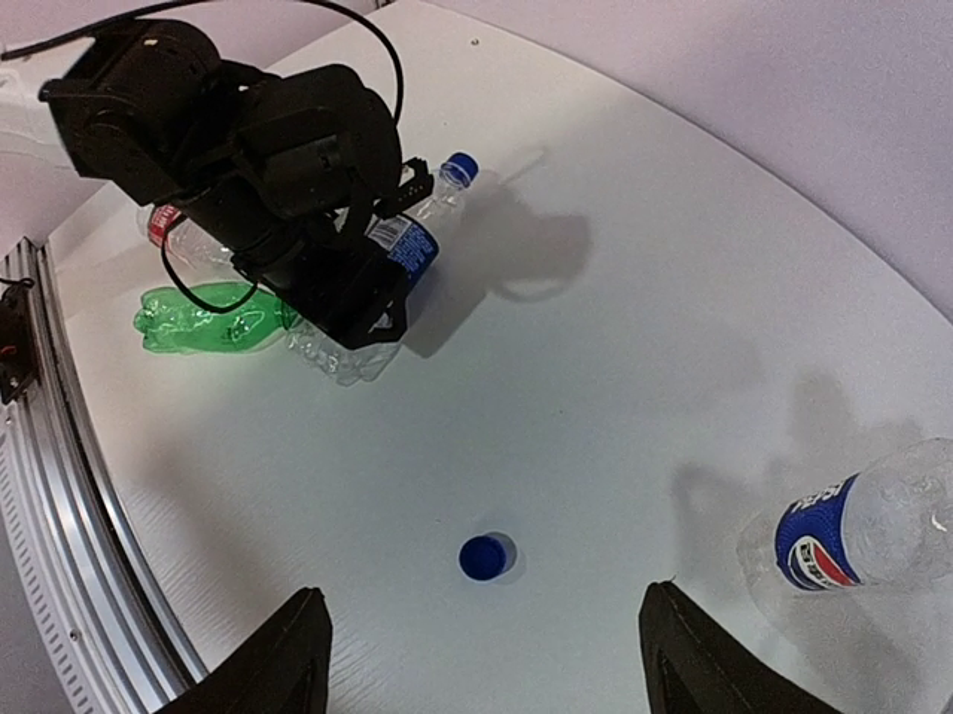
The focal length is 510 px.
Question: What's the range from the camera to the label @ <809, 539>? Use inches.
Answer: ~8.2 inches.

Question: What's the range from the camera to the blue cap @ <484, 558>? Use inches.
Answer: ~12.5 inches.

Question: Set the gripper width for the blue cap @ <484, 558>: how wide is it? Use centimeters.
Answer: ~3.2 centimeters.

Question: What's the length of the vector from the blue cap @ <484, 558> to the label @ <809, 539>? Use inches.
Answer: ~7.9 inches.

